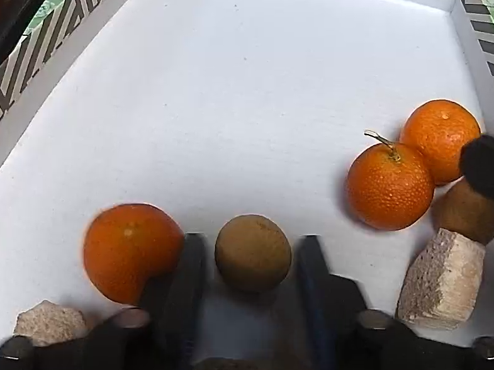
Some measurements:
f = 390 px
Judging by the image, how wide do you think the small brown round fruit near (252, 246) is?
2.2 centimeters
